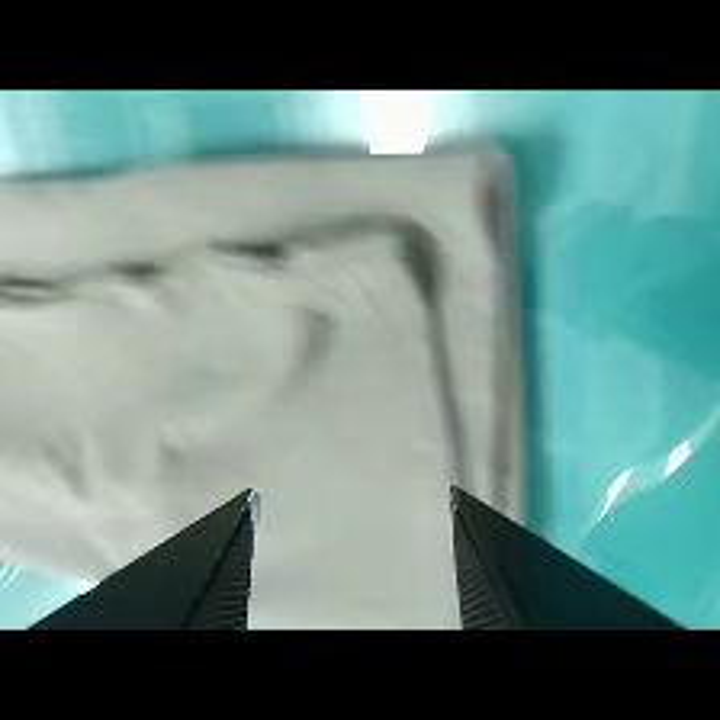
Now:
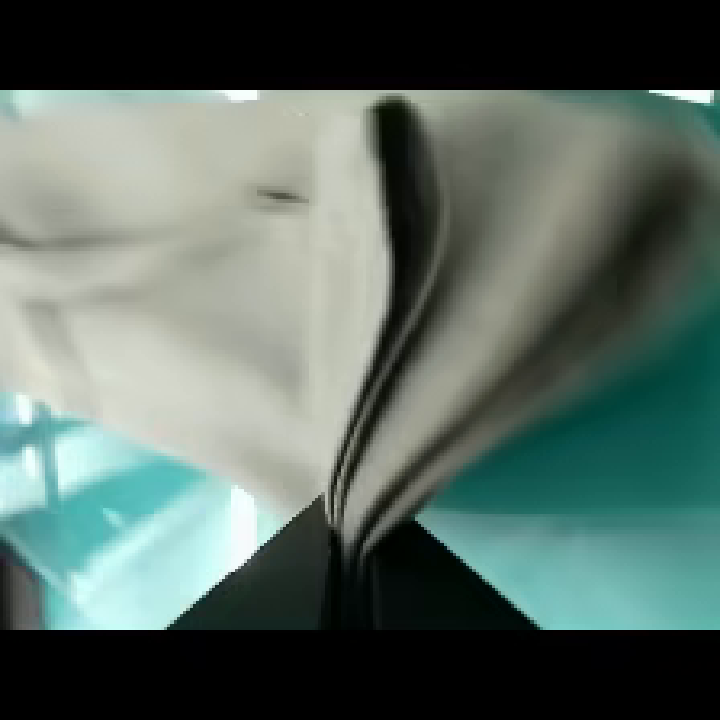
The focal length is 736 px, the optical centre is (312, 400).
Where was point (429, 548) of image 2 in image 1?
on the gripper
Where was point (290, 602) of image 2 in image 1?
on the gripper
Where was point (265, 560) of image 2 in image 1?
on the gripper
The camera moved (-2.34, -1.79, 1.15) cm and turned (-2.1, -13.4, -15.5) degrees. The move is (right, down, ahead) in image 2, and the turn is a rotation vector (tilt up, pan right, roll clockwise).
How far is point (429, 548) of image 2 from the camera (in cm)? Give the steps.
In image 1: it moves with the camera, so can't triangulate
Depth by eye ≈ 13.1 cm
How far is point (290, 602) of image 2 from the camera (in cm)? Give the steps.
In image 1: it moves with the camera, so can't triangulate
Depth by eye ≈ 11.1 cm
